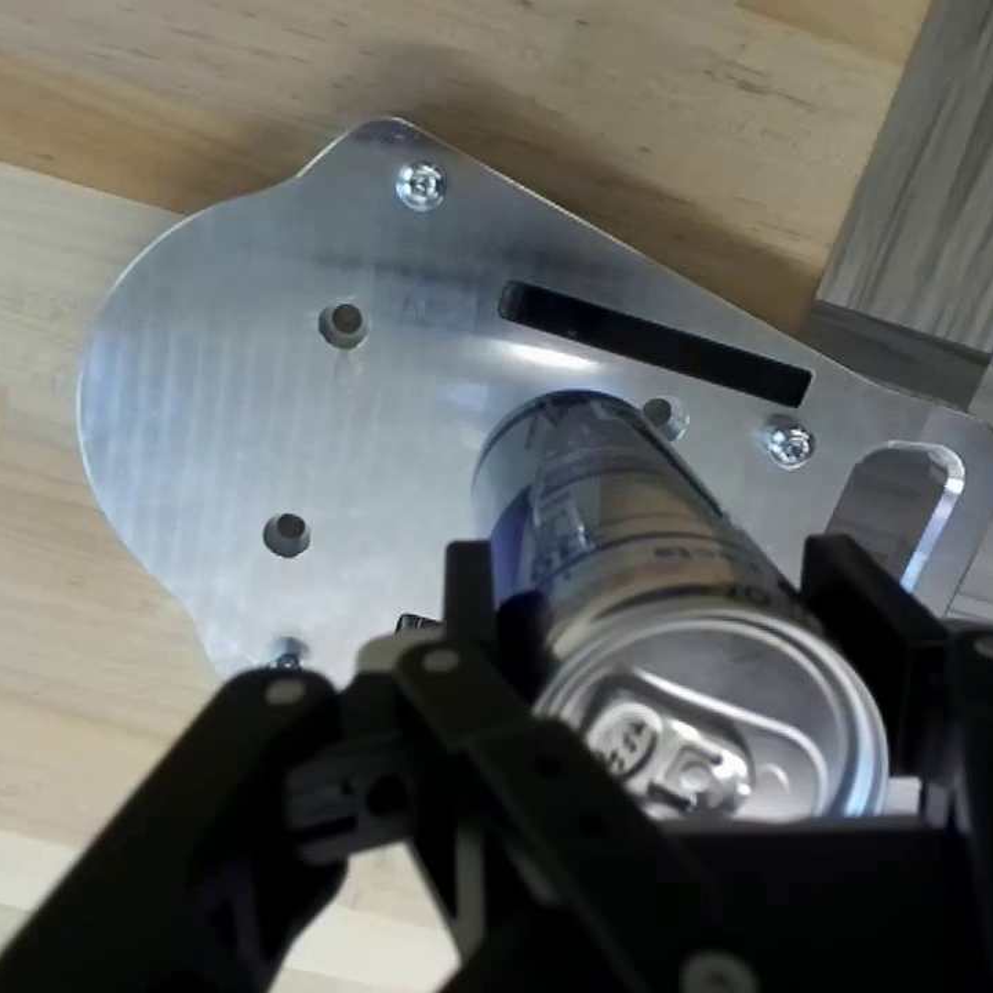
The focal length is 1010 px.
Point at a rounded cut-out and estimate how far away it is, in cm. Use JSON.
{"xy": [880, 505], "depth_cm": 32.4}
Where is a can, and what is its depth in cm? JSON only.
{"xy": [617, 516], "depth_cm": 15.9}
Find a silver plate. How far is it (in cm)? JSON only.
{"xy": [222, 400], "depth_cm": 30.3}
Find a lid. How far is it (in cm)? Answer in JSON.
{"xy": [782, 702], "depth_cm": 13.1}
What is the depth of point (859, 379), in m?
0.308
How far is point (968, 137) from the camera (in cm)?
99.3
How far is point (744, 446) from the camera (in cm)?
31.4
